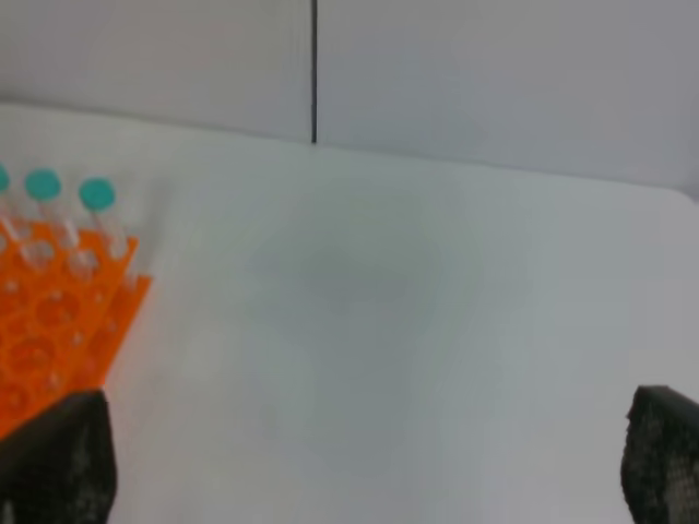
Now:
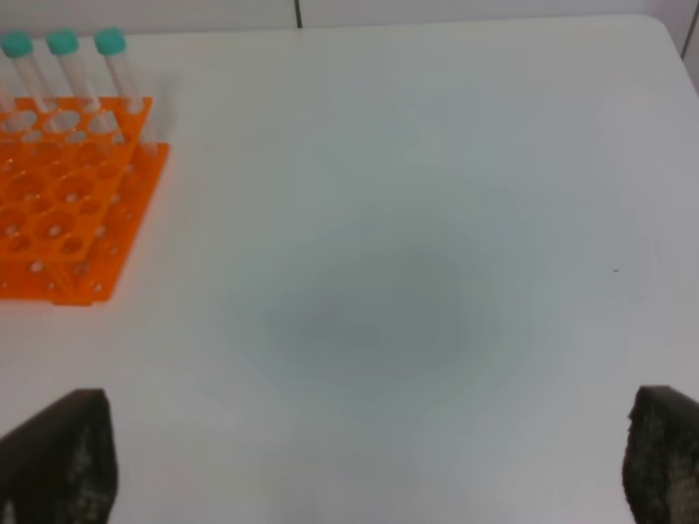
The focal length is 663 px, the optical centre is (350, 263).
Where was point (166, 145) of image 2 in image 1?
[148, 279]
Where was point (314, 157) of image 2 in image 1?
[305, 319]
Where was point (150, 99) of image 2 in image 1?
[135, 240]
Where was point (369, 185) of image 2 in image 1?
[360, 367]
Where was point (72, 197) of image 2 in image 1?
[31, 358]
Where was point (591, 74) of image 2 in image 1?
[612, 259]
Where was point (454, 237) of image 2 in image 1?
[442, 456]
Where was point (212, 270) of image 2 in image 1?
[173, 458]
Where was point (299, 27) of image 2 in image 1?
[313, 142]
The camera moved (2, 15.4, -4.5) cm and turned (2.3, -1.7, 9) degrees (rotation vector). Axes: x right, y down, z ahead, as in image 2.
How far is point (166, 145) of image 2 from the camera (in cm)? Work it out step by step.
Match in image 1: (148, 279)
Lens distortion: small
With the camera's turn undone = (148, 279) rotated by (-2.3, 1.7, -9) degrees = (176, 335)
Shift in y = 335 - 145 = 190 px
Pixels from centre = 335 - 263 = 72 px
Depth = (focal length * move down - pixels from centre * move ahead) / shift = (663 * 15.4 - 72 * (-4.5)) / 190 = (10210.2 - (-324)) / 190 = 10534.2 / 190 = 55.4 cm
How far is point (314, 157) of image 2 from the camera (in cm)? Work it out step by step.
Match in image 1: (305, 319)
Lens distortion: small
With the camera's turn undone = (305, 319) rotated by (-2.3, 1.7, -9) degrees = (336, 351)
Shift in y = 351 - 157 = 194 px
Pixels from centre = 351 - 263 = 88 px
Depth = (focal length * move down - pixels from centre * move ahead) / shift = (663 * 15.4 - 88 * (-4.5)) / 194 = (10210.2 - (-396)) / 194 = 10606.2 / 194 = 54.7 cm
